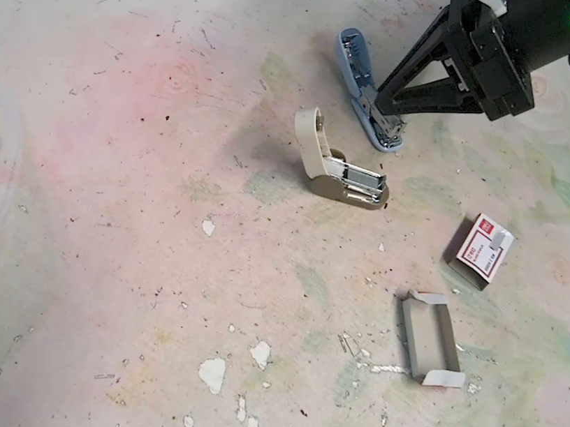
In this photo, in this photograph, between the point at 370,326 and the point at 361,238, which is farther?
the point at 361,238

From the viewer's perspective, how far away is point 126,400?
28.4 centimetres

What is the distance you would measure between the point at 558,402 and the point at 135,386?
298 mm

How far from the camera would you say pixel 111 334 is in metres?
0.30

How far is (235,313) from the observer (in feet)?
1.07

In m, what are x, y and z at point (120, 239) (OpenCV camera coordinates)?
(-0.121, 0.018, 0.327)

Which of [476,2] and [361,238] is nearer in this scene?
[476,2]

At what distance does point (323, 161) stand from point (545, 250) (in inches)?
8.15

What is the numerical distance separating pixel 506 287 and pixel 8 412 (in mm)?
368

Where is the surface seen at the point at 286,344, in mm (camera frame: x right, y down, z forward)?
(-3, 84, 329)

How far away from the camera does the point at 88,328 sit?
0.29 m

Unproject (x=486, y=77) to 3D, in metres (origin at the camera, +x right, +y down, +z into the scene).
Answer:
(0.125, -0.082, 0.324)

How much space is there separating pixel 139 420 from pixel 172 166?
175 millimetres

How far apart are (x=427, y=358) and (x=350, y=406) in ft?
0.22

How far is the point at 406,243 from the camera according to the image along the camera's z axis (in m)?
0.39

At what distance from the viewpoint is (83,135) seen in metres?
0.36

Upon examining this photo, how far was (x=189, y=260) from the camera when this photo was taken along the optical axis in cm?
33.5

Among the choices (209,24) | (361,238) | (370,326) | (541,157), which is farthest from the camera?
(541,157)

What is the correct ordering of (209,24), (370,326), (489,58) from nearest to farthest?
(489,58) → (370,326) → (209,24)

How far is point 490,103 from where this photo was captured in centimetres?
34.0

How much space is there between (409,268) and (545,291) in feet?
0.37

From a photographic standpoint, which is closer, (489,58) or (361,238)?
(489,58)

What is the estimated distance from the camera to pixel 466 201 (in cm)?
43.0
